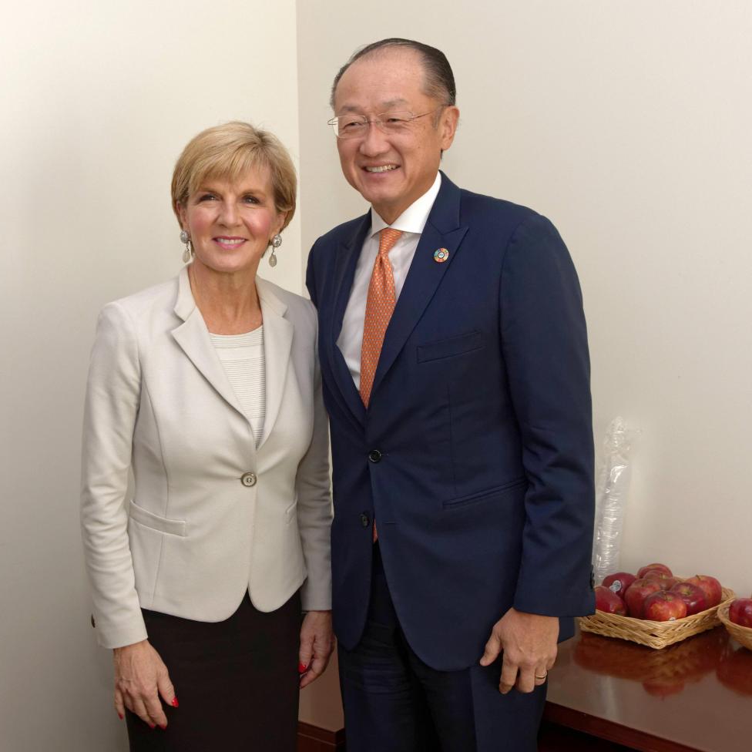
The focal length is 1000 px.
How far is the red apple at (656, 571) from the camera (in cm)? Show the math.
Edges: (636, 573), (673, 574)
Actual span ≈ 8.7 cm
Span in the image = √((673 - 636)² + (574 - 573)²) = 37 px
Distance from the camera = focal length × actual span / span in the image = 1000 × 8.7 / 37 = 235.1 cm
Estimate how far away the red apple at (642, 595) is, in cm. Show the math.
Edges: (655, 580), (630, 616)
Actual span ≈ 9.7 cm
Span in the image = √((655 - 630)² + (616 - 580)²) = 44 px
Distance from the camera = focal length × actual span / span in the image = 1000 × 9.7 / 44 = 220.5 cm
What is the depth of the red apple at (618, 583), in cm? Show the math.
Edges: (606, 576), (627, 589)
Actual span ≈ 5.7 cm
Span in the image = √((627 - 606)² + (589 - 576)²) = 25 px
Distance from the camera = focal length × actual span / span in the image = 1000 × 5.7 / 25 = 228.0 cm
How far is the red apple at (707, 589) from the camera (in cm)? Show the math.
Edges: (696, 575), (718, 605)
Actual span ≈ 8.2 cm
Span in the image = √((718 - 696)² + (605 - 575)²) = 37 px
Distance from the camera = focal length × actual span / span in the image = 1000 × 8.2 / 37 = 221.6 cm
